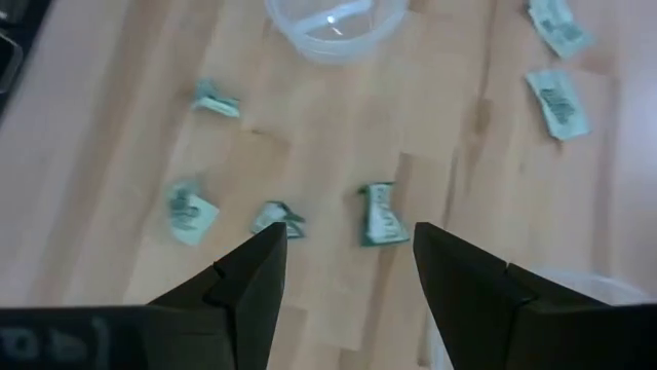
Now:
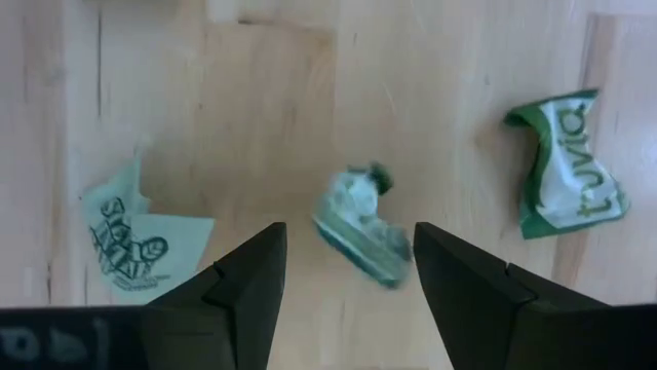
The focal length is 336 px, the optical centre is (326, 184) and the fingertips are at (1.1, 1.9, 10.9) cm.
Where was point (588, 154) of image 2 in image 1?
[387, 209]
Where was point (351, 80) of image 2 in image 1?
[295, 165]
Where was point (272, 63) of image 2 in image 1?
[262, 151]
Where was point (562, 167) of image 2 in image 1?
[376, 213]
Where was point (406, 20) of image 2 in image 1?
[322, 143]
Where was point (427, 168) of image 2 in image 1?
[320, 209]
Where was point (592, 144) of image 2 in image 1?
[392, 205]
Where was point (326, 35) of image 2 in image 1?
[288, 144]
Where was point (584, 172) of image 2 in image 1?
[386, 217]
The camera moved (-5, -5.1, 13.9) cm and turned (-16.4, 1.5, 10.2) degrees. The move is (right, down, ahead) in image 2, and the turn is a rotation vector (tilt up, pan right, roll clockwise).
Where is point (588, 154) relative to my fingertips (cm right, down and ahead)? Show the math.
Same point in image 1: (387, 209)
Lens distortion: small
Without the rotation = (387, 209) rotated by (16.4, -1.5, -10.2) degrees = (374, 102)
Disparity in x = 374 - 588 = -214 px
Pixels from centre = 374 - 326 = 48 px
Depth = (focal length * move right - pixels from centre * move ahead) / disparity = (336 * (-5) - 48 * 13.9) / (-214) = (-1680 - 667.2) / (-214) = -2347.2 / (-214) = 11.0 cm
Right of the camera = (x - centre x) * depth / focal length = (588 - 326) * 11.0 / 336 = 8.6 cm
Down from the camera = (y - centre y) * depth / focal length = (154 - 184) * 11.0 / 336 = -1.0 cm
Offset = (right, down, depth) - fingertips = (8.6, -1.0, 11.0) - (1.1, 1.9, 10.9) = (7.5, -2.9, 0.1) cm
Between the fingers? no
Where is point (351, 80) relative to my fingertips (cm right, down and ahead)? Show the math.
Same point in image 1: (295, 165)
Lens distortion: small
Without the rotation = (295, 165) rotated by (16.4, -1.5, -10.2) degrees = (272, 72)
Disparity in x = 272 - 351 = -79 px
Pixels from centre = 272 - 326 = -54 px
Depth = (focal length * move right - pixels from centre * move ahead) / disparity = (336 * (-5) - (-54) * 13.9) / (-79) = (-1680 - (-750.6)) / (-79) = -929.4 / (-79) = 11.8 cm
Right of the camera = (x - centre x) * depth / focal length = (351 - 326) * 11.8 / 336 = 0.9 cm
Down from the camera = (y - centre y) * depth / focal length = (80 - 184) * 11.8 / 336 = -3.7 cm
Offset = (right, down, depth) - fingertips = (0.9, -3.7, 11.8) - (1.1, 1.9, 10.9) = (-0.2, -5.6, 0.9) cm
Between the fingers? no
